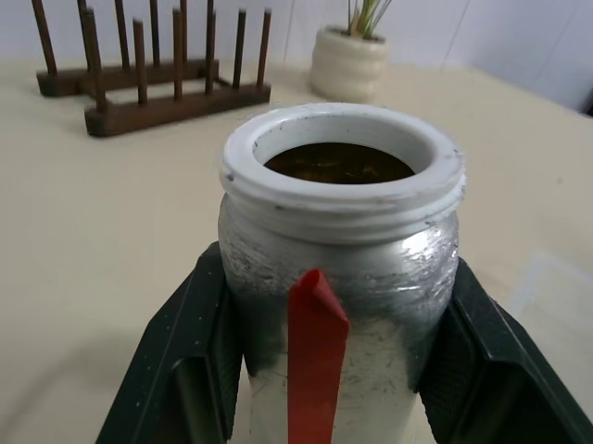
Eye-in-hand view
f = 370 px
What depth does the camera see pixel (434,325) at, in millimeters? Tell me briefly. In camera coordinates, pixel (434,325) has a depth of 65 mm.
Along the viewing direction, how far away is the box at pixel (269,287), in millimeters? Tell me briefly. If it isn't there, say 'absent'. absent
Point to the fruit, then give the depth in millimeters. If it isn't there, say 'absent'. absent
